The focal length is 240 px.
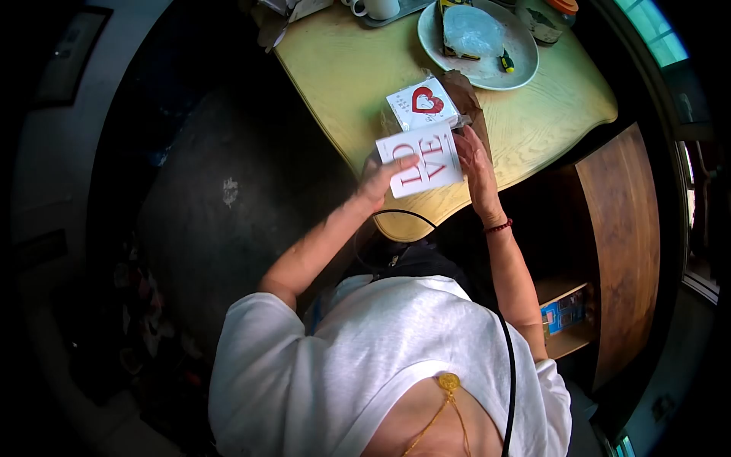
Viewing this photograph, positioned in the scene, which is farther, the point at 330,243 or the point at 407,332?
the point at 330,243

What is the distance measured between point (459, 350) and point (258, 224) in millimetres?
1594

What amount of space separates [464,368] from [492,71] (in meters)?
0.601

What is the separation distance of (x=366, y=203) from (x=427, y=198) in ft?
0.683

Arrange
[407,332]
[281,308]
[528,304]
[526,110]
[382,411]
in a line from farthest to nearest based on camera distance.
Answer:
[526,110] → [528,304] → [281,308] → [407,332] → [382,411]

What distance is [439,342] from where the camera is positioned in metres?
0.215

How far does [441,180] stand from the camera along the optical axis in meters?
0.336

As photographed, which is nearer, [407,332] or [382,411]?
[382,411]

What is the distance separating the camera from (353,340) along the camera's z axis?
0.193 m

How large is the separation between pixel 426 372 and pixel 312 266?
23.5 cm

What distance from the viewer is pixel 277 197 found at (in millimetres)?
1469

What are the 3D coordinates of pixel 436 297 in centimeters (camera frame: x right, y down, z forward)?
(8.2, 8.5, 26.3)

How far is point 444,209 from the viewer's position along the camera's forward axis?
50.6 centimetres

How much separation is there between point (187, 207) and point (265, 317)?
2.110 m

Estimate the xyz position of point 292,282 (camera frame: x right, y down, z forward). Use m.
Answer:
(-0.117, 0.087, 0.344)

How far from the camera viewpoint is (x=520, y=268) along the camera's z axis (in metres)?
0.309

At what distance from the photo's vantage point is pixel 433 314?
243 mm

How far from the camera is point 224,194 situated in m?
1.566

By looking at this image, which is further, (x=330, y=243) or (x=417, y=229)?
(x=417, y=229)

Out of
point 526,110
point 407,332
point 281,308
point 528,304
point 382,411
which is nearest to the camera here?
point 382,411

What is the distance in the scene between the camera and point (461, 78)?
15.31 inches

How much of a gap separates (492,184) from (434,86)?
0.237 meters

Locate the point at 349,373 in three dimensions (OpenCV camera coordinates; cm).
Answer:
(-1.5, 12.1, 16.7)
